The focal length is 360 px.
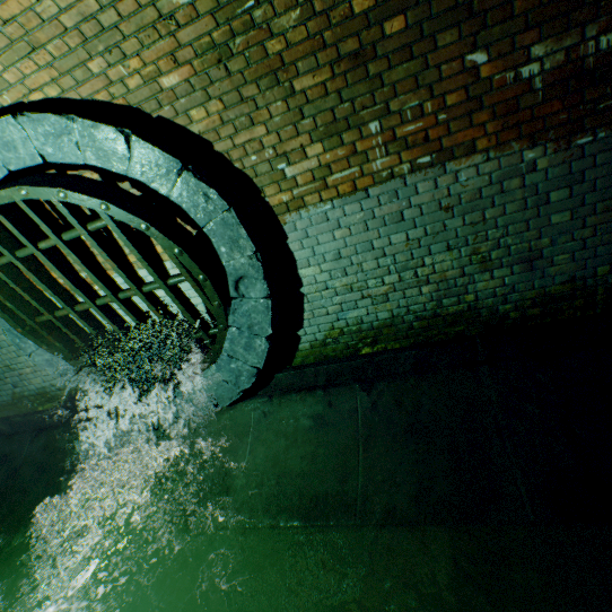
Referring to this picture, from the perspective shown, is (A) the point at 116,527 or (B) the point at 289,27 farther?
(A) the point at 116,527

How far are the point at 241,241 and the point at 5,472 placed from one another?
517cm

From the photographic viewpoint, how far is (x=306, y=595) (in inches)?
105

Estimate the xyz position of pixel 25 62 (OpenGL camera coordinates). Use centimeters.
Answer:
(-200, 174, -263)

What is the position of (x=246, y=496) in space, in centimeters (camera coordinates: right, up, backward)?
(-57, -183, -349)

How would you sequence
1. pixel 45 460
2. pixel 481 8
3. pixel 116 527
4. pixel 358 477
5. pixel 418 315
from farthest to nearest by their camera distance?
pixel 45 460 > pixel 116 527 > pixel 418 315 > pixel 358 477 > pixel 481 8

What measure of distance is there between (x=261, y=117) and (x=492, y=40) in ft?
5.52

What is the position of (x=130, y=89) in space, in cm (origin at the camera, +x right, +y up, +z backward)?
(-134, 165, -279)

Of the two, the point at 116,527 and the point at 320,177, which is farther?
the point at 116,527

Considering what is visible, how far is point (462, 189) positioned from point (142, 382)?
4.13 m

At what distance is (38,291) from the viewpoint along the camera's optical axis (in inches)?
152

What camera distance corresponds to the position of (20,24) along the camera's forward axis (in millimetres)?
2410

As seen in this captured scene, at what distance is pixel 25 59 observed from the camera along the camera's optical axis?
2.61 meters

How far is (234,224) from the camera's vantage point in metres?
3.12

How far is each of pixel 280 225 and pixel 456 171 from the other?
5.07ft

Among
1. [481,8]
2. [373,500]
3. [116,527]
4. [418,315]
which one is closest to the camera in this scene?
[481,8]

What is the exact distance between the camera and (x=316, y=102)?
8.96 feet

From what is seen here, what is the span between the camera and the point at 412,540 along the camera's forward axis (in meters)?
2.75

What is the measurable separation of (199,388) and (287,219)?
2225 millimetres

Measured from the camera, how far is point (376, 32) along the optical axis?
7.90ft

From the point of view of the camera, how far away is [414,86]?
257cm

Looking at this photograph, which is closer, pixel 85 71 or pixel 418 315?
pixel 85 71

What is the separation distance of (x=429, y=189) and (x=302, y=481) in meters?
2.85
